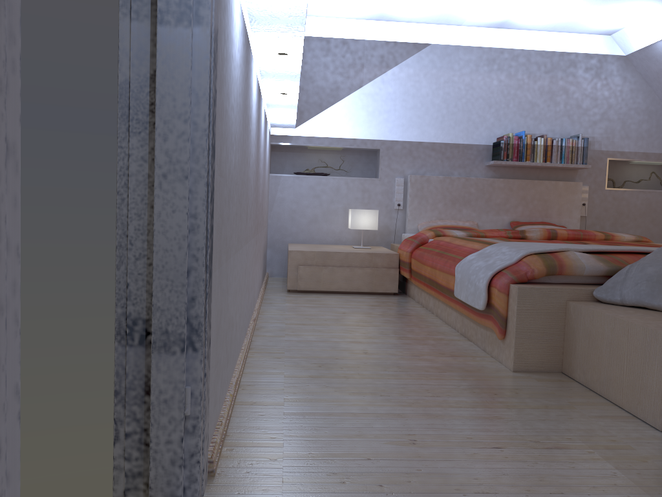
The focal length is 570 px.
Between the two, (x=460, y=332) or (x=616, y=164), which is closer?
(x=460, y=332)

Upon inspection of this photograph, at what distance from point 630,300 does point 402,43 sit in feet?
12.1

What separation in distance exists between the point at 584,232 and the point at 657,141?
188 centimetres

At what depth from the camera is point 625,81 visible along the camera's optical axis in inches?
214

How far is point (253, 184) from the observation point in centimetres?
290

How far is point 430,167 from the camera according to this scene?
536 centimetres

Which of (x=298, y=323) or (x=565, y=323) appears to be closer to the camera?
(x=565, y=323)

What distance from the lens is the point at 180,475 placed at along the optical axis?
1.22 metres

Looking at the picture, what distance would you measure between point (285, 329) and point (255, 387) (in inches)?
39.9

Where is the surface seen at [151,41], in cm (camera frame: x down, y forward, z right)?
(-43, 119, -37)

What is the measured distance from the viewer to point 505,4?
4.72 meters

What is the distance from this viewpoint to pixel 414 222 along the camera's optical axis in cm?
528

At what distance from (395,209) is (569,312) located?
3093mm

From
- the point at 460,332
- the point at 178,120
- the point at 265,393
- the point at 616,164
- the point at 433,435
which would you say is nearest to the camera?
the point at 178,120

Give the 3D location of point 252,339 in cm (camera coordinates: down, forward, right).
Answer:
(44, 280, -38)

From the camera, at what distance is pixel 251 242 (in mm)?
2896

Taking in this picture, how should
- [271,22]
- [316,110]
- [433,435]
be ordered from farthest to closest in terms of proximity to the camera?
1. [316,110]
2. [271,22]
3. [433,435]

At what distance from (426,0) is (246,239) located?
317cm

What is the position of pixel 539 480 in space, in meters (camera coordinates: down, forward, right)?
(0.57, 1.41, 0.51)

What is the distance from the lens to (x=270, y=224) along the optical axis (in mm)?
5286

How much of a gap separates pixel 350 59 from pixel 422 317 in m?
2.76

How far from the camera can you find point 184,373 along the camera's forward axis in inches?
47.6

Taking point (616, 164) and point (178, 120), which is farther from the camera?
point (616, 164)
